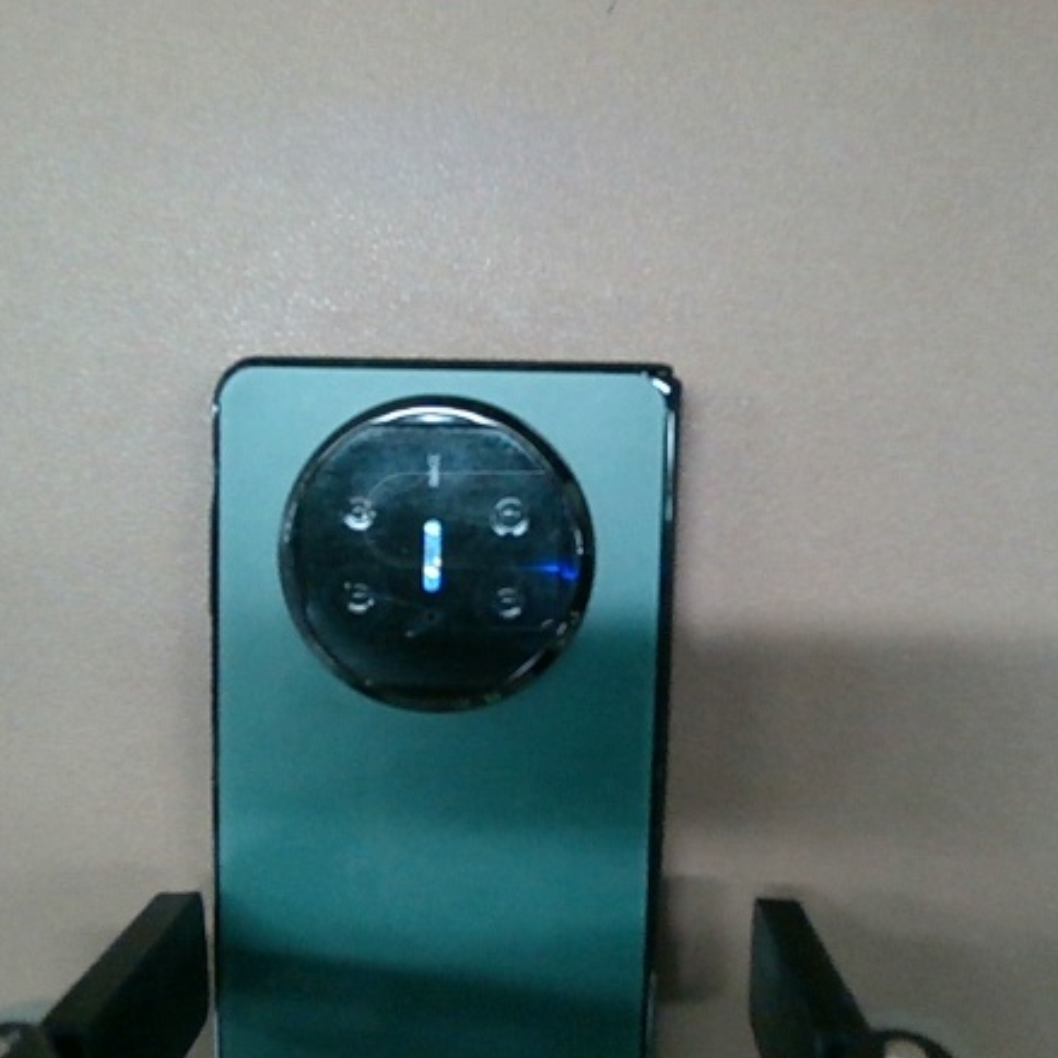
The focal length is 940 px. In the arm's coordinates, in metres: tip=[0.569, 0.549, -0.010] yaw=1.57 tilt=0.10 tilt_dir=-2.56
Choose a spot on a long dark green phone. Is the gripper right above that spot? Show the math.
Long dark green phone: at (437, 794)
Going straight down, the gripper lands at: (486, 921)
Error right in the picture ≈ -0.005 m
Error up in the picture ≈ 0.027 m
Picture right, in the arm's axes = (cos(yaw), sin(yaw)) = (cos(1.57), sin(1.57)) = (0.001, 1.000)
Picture up, in the arm's axes = (-sin(yaw), cos(yaw)) = (-1.000, 0.001)
Move = error right * picture right + error up * picture up = -0.005 * (0.001, 1.000) + 0.027 * (-1.000, 0.001) = (-0.027, -0.005) m
Target = tip + move = (0.569, 0.549) + (-0.027, -0.005) = (0.542, 0.544) m
Length of the move = sqrt((-0.027)^2 + (-0.005)^2) = 0.027 m
Lined up (within 0.02 m)? 0.027 >= 0.02, so no
